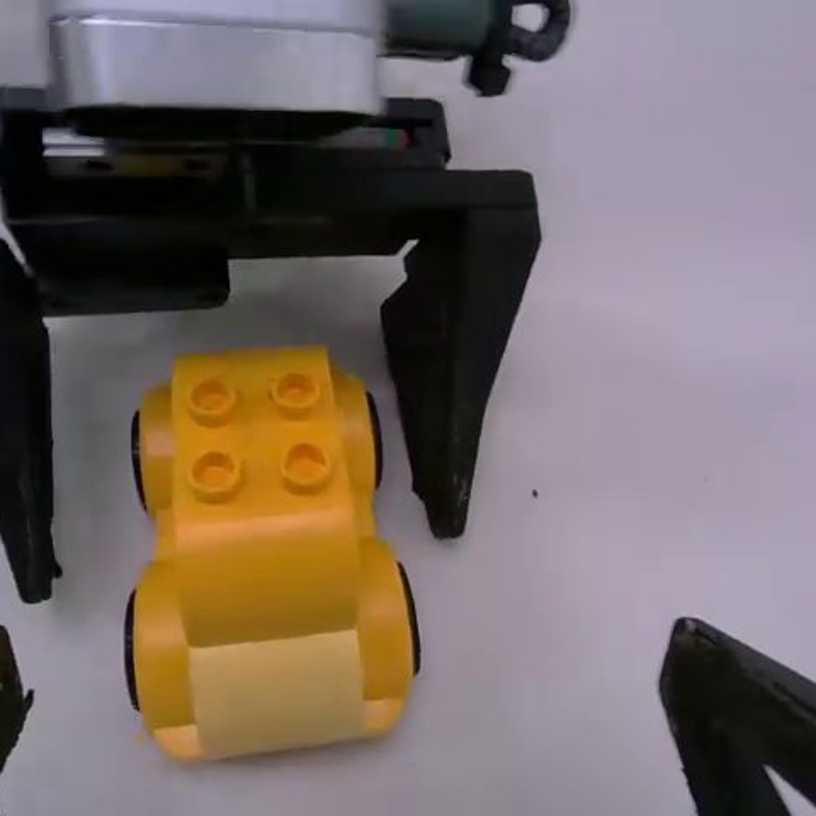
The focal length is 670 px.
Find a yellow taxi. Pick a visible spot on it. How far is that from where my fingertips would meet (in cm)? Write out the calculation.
Where the fingertips would meet: at (341, 660), depth ≈ 9.5 cm
Yellow taxi: at (264, 563), depth ≈ 11.7 cm
Forward = object depth − fingertip depth = 11.7 − 9.5 = 2.2 cm
Right of the fingertips ≈ -1.3 cm
Down from the fingertips ≈ -0.9 cm
Total distance = √(forward² + right² + down²) = √(2.2² + (-1.3)² + (-0.9)²) = 2.7 cm
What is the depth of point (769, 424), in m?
0.205
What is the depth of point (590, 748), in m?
0.152
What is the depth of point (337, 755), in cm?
14.9
